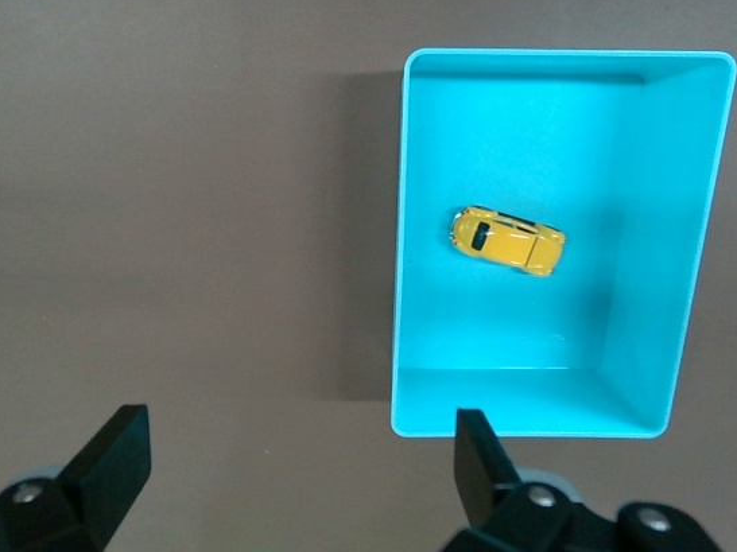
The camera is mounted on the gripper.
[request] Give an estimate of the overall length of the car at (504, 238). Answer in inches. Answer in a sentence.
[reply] Along its longest axis, the car at (504, 238) measures 4 inches.
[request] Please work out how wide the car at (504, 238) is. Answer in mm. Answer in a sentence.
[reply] The car at (504, 238) measures 47 millimetres across.
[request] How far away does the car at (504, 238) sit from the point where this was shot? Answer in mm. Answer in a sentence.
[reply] The range from the camera to the car at (504, 238) is 475 millimetres.
